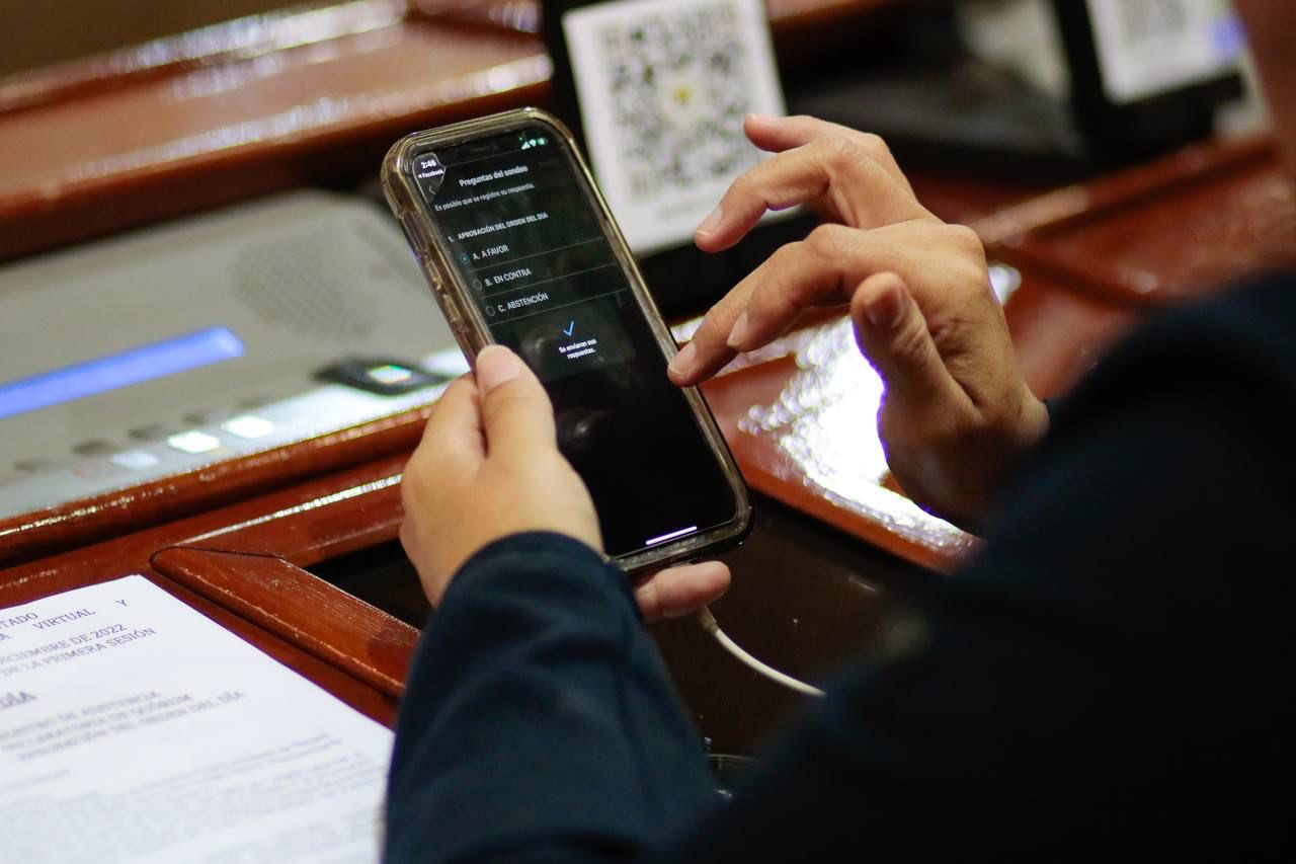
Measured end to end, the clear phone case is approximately sixteen centimetres.
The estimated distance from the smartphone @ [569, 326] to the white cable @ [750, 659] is twelve centimetres.
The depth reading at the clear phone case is sixty-five centimetres.
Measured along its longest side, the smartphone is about sixteen centimetres.
